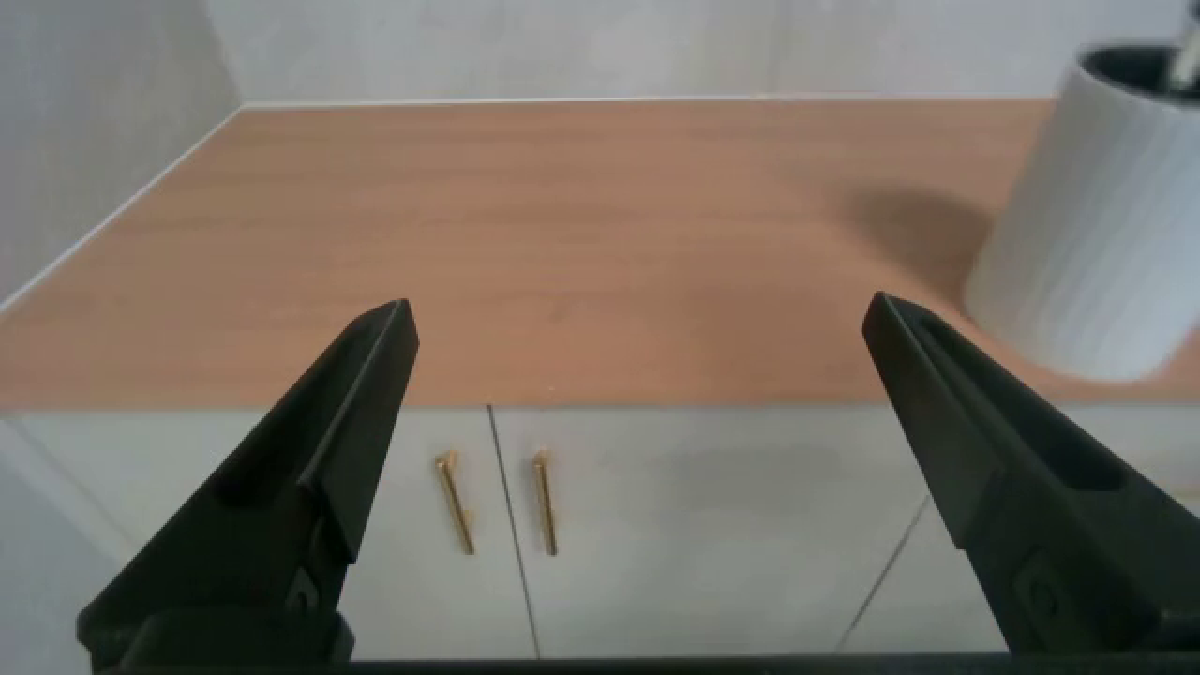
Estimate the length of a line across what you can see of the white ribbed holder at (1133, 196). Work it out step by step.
Real span ≈ 19.7 cm
Endpoints: (1048, 366), (1182, 100)
Span in pixels = √((1182 − 1048)² + (366 − 100)²) = 298 px
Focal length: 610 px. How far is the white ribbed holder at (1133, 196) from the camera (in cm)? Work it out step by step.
Distance from the camera = focal length × real span / span in pixels = 610 × 19.7 / 298 = 40.3 cm
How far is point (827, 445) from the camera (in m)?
0.508
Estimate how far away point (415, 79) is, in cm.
87.4
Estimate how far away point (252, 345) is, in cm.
48.8
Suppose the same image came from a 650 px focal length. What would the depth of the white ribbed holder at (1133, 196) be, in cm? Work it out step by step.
Distance from the camera = focal length × real span / span in pixels = 650 × 19.7 / 298 = 43.0 cm
